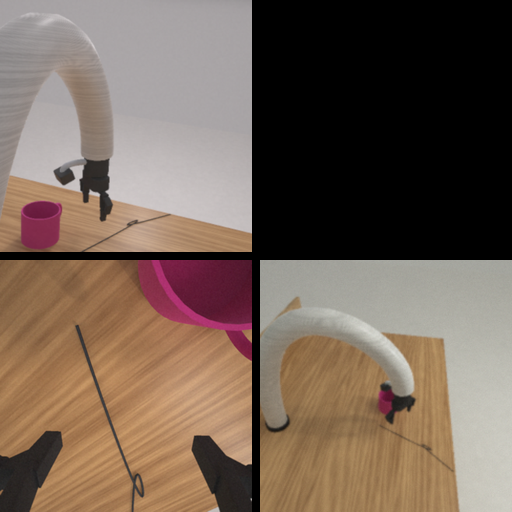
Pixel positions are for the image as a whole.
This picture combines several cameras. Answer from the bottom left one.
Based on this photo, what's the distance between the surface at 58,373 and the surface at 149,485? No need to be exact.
~0.18 m
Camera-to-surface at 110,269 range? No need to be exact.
0.14 m from the camera.
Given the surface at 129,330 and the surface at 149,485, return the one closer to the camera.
The surface at 129,330 is nearer.
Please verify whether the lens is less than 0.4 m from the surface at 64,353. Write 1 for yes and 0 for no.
1
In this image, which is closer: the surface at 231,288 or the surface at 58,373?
The surface at 231,288 is closest.
